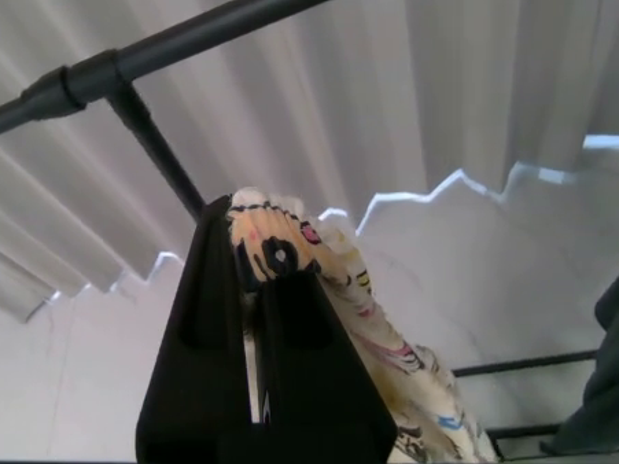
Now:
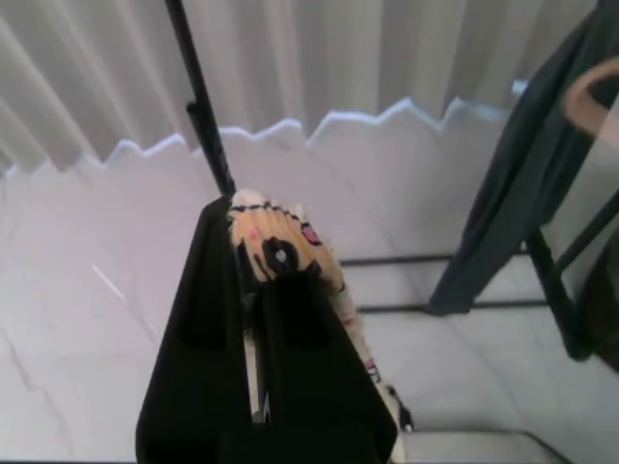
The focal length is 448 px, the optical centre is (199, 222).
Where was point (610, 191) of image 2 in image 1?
out of view
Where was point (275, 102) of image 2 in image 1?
[312, 191]
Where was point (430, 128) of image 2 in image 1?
[492, 202]
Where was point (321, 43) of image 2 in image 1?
[356, 136]
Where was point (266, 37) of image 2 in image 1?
[296, 140]
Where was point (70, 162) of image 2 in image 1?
[112, 282]
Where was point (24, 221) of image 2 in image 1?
[73, 351]
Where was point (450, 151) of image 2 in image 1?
[524, 226]
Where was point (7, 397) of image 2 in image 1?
out of view
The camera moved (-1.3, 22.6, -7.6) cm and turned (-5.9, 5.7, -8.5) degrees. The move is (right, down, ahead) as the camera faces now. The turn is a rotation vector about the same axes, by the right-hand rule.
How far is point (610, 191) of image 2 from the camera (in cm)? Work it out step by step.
Match in image 1: out of view, so can't triangulate
Estimated depth: about 120.8 cm
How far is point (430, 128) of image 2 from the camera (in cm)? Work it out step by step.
Match in image 1: (492, 202)
Lens distortion: small
Without the rotation = (492, 202) rotated by (5.9, -5.7, 8.5) degrees = (436, 196)
Parallax in y = 196 - 128 = 68 px
Pixels from centre = 196 - 222 = -26 px
Depth = (focal length * move down - pixels from centre * move ahead) / parallax = (448 * 22.6 - (-26) * (-7.6)) / 68 = (10124.8 - 197.6) / 68 = 9927.2 / 68 = 146.0 cm
